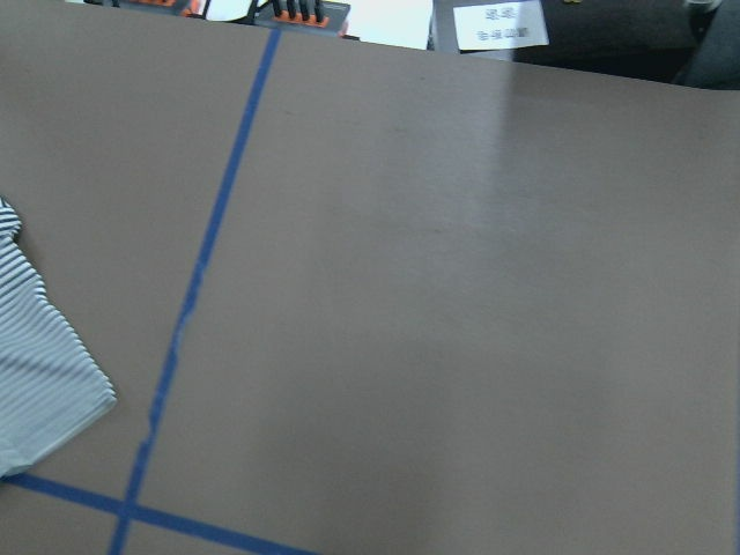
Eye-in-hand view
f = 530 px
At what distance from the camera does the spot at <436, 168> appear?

The spot at <436, 168> sits 428mm from the camera.

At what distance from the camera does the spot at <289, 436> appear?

The spot at <289, 436> sits 381mm from the camera.

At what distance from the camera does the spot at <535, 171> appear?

The spot at <535, 171> sits 421mm from the camera.

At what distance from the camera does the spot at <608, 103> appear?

The spot at <608, 103> sits 431mm from the camera.

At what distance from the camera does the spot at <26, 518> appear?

The spot at <26, 518> sits 379mm from the camera.

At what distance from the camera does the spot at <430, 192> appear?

The spot at <430, 192> sits 423mm from the camera.

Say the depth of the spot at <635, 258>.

Relative to the camera, the spot at <635, 258> sits at a depth of 395mm.

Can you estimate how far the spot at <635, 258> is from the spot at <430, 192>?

The real-world distance between the spot at <430, 192> and the spot at <635, 258> is approximately 160mm.

